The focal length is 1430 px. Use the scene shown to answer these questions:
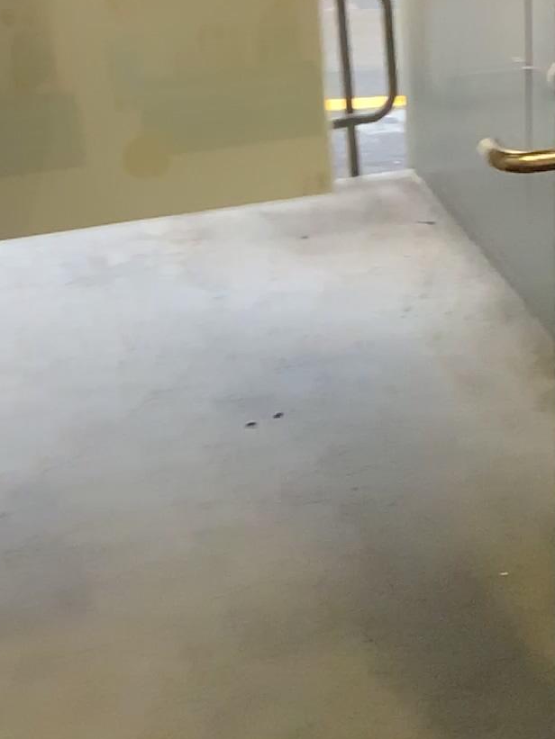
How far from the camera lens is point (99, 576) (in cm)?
251

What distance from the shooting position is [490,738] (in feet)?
6.89

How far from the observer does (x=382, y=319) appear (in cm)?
321

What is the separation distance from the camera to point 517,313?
124 inches

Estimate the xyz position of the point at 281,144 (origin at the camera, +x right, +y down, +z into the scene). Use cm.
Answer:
(0, -20, 129)

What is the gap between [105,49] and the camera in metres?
1.22

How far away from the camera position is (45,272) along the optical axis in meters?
3.52

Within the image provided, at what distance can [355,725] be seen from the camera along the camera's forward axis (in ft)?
7.06

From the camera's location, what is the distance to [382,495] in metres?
2.64

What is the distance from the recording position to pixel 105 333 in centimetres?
324
